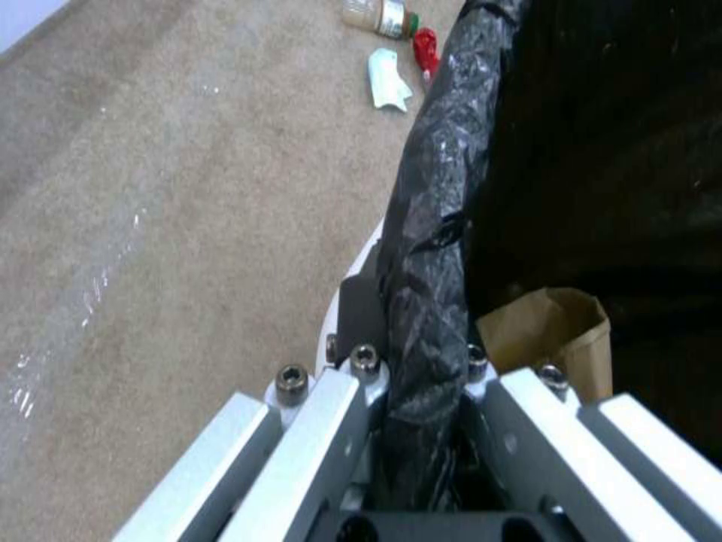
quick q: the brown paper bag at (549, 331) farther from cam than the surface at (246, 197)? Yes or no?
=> no
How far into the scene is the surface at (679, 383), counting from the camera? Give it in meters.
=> approx. 0.212 m
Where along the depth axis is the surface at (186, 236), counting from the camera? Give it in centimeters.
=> approx. 49.9 cm
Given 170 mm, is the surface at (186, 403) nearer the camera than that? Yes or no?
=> no
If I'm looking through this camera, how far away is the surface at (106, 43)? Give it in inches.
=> approx. 23.6 in
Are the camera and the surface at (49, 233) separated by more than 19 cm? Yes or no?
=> yes
